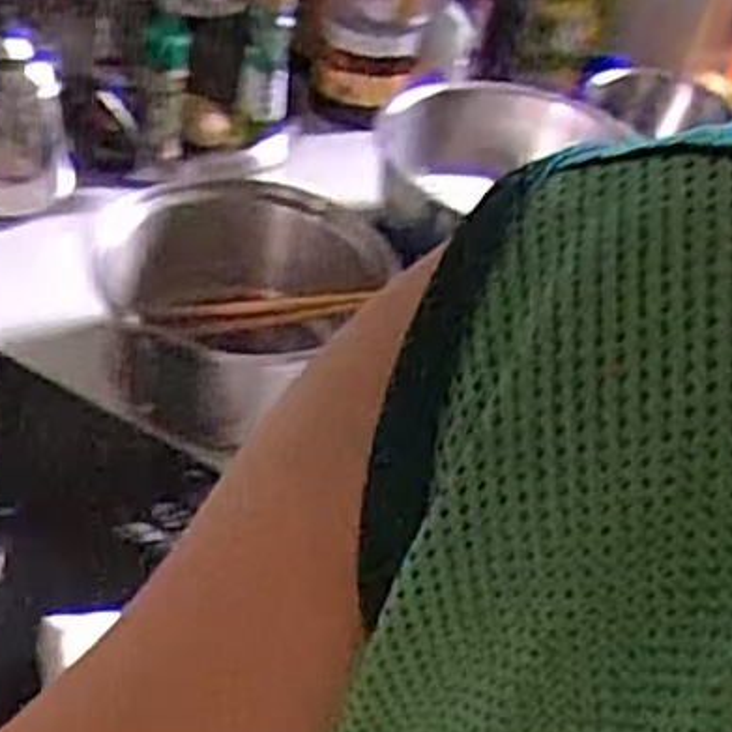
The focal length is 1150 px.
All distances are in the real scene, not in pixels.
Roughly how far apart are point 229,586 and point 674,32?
1281 millimetres

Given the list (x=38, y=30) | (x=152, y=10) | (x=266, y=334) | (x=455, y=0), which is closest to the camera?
(x=266, y=334)

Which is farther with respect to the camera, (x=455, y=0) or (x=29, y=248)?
(x=455, y=0)

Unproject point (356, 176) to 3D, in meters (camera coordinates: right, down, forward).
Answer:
(-0.014, -0.180, 1.179)

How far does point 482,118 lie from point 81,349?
44.6 centimetres

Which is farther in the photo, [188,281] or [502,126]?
[502,126]

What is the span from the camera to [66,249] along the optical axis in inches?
40.53

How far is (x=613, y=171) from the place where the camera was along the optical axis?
22.6 cm

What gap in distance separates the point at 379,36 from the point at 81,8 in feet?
1.018

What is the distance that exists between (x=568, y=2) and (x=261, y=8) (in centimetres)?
41.9

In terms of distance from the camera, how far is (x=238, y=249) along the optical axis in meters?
0.899

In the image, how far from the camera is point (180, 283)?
2.900ft

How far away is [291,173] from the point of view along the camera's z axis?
116.2 centimetres

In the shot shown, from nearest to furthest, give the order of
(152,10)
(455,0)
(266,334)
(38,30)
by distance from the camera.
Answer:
(266,334)
(38,30)
(152,10)
(455,0)

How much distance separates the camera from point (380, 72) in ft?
4.015

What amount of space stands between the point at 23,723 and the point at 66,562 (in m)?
0.533

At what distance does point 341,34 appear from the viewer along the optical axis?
1172 millimetres

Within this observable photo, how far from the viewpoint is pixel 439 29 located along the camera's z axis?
1250 mm

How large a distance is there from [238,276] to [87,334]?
0.126m

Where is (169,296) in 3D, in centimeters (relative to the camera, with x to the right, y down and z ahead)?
(-15.1, -5.2, 88.2)

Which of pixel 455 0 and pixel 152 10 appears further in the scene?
pixel 455 0

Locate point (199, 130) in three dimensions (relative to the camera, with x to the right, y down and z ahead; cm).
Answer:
(-16.0, -21.8, 111.9)

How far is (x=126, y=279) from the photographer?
2.815ft
